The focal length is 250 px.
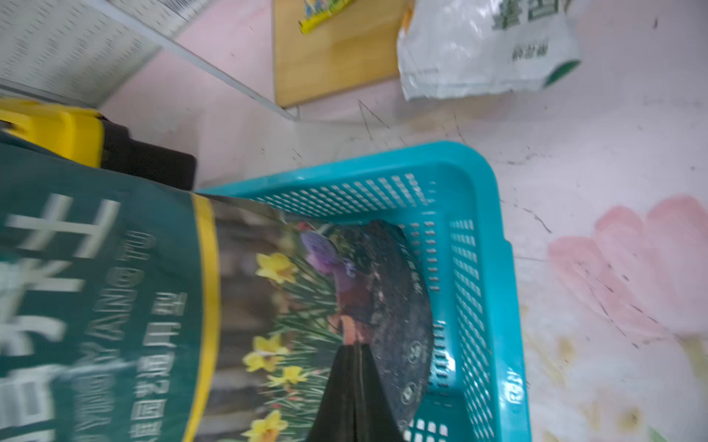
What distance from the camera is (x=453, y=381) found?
25.2 cm

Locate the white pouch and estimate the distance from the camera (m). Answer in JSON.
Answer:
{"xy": [478, 49], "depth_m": 0.196}

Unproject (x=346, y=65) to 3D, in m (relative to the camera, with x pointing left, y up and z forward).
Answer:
(0.005, 0.155, 0.273)

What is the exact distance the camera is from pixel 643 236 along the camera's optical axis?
19.6 centimetres

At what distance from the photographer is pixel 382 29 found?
0.255 meters

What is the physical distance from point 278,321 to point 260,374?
2.4cm

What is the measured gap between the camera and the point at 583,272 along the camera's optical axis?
21.0 centimetres

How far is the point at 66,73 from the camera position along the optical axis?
20.46 inches

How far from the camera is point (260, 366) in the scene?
12.5 centimetres

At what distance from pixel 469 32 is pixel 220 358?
0.268 meters

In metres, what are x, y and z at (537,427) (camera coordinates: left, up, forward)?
(-0.168, -0.176, 0.222)

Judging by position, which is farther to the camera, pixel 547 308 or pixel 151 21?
pixel 151 21

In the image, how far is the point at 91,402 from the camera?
9.2 cm

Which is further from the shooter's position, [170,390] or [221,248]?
[221,248]

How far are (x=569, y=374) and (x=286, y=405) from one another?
240mm

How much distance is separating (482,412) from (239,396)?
6.74 inches

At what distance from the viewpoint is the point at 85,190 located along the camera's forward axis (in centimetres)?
11.5

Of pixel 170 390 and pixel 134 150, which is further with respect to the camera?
pixel 134 150
